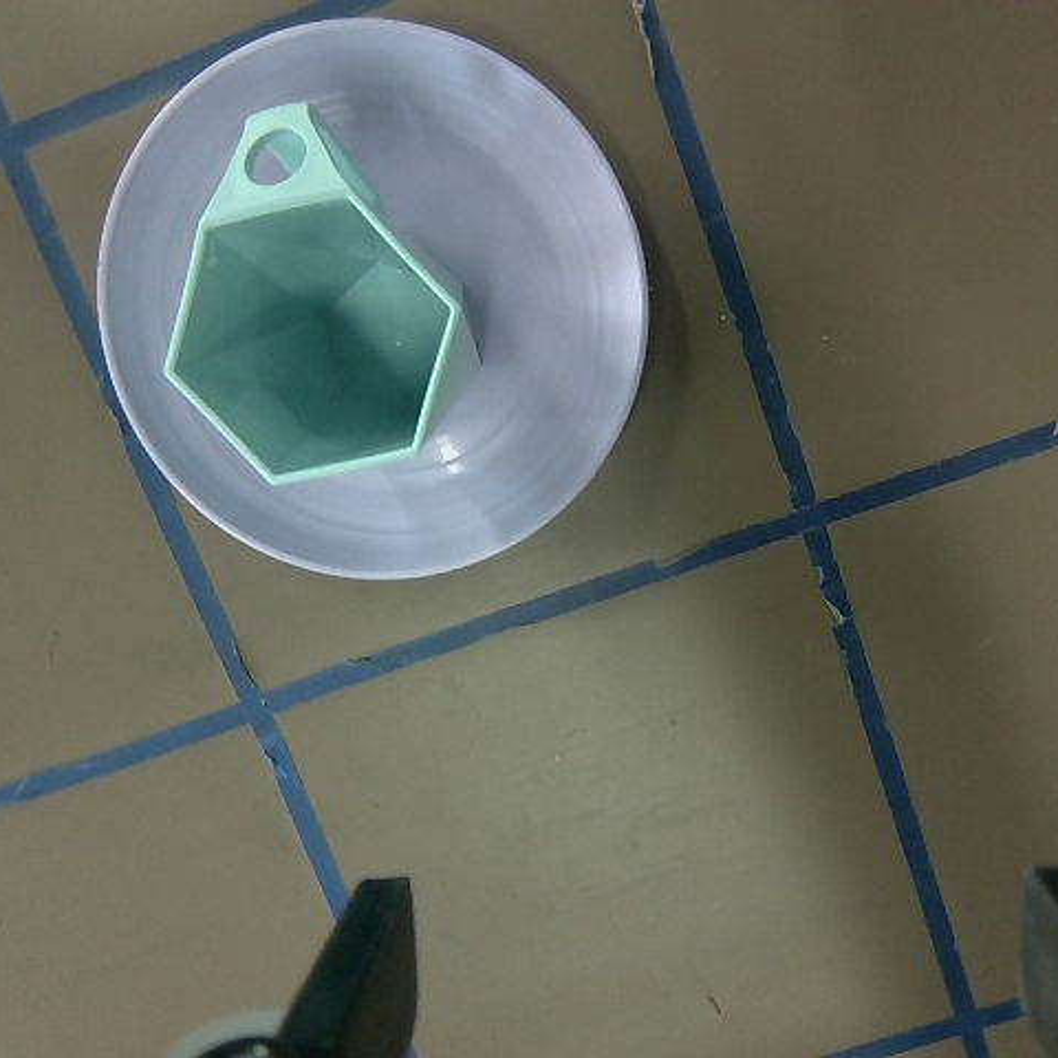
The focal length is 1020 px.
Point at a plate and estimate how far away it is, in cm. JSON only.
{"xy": [486, 170], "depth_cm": 38.1}
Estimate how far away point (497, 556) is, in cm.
41.4
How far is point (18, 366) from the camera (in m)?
0.403
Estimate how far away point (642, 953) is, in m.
0.446
